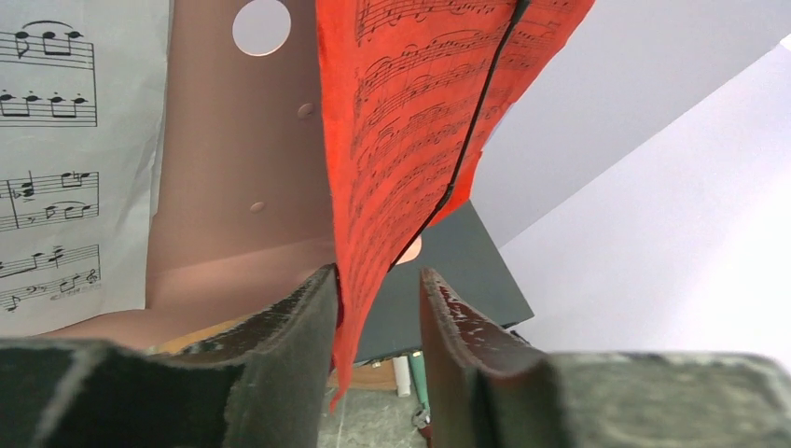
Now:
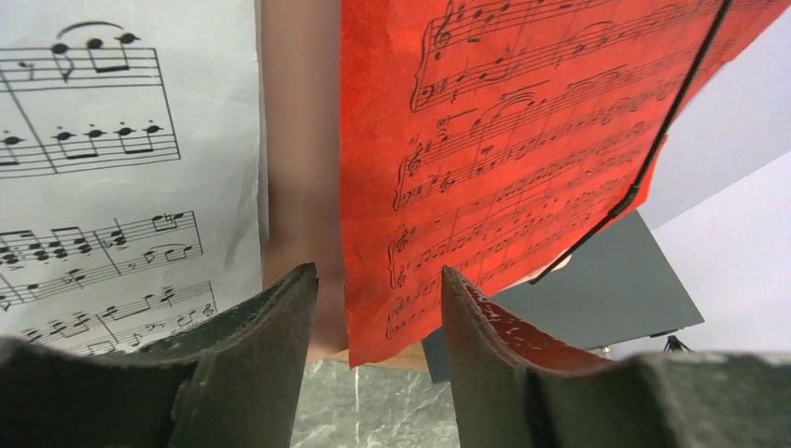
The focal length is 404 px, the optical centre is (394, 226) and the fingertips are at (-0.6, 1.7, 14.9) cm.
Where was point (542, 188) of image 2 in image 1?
[400, 194]
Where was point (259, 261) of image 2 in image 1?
[147, 228]
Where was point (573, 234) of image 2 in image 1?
[418, 228]
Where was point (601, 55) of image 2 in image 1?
[426, 96]
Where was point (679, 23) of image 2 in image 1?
[473, 75]
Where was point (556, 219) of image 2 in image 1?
[408, 217]
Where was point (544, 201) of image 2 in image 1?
[401, 204]
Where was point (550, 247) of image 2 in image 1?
[403, 239]
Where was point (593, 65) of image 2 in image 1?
[423, 103]
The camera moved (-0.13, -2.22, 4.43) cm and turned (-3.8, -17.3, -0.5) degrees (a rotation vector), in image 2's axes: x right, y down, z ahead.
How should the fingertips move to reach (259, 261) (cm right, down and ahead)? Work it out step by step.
Match in image 1: (147, 228)
Lens distortion: small
Corrected for the turn = (147, 228) rotated by (3.8, 17.3, 0.5) degrees = (292, 201)
Shift in y = 201 − 261 = -60 px
Pixels from centre = 201 − 226 = -25 px
Depth = (focal length × move down − pixels from centre × move ahead) / shift = (404 × (-2.22) − (-25) × 4.43) / (-60) = (-896.88 − (-110.75)) / (-60) = -786.13 / (-60) = 13.1 cm
Right of the camera = (x − centre x) × depth / focal length = (259 − 394) × 13.1 / 404 = -4.4 cm
Down from the camera = (y − centre y) × depth / focal length = (261 − 226) × 13.1 / 404 = 1.1 cm
From the fingertips = (right, down, depth) − fingertips = (-4.4, 1.1, 13.1) − (-0.6, 1.7, 14.9) = (-3.8, -0.6, -1.8) cm
Would closing now pinch that exact spot? maybe
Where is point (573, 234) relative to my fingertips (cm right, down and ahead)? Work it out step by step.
Match in image 1: (418, 228)
Lens distortion: small
Corrected for the turn = (418, 228) rotated by (3.8, 17.3, 0.5) degrees = (547, 201)
Shift in y = 201 − 234 = -33 px
Pixels from centre = 201 − 226 = -25 px
Depth = (focal length × move down − pixels from centre × move ahead) / shift = (404 × (-2.22) − (-25) × 4.43) / (-33) = (-896.88 − (-110.75)) / (-33) = -786.13 / (-33) = 23.8 cm
Right of the camera = (x − centre x) × depth / focal length = (573 − 394) × 23.8 / 404 = 10.5 cm
Down from the camera = (y − centre y) × depth / focal length = (234 − 226) × 23.8 / 404 = 0.5 cm
From the fingertips = (right, down, depth) − fingertips = (10.5, 0.5, 23.8) − (-0.6, 1.7, 14.9) = (11.1, -1.2, 8.9) cm
Would closing now pinch that exact spot? no
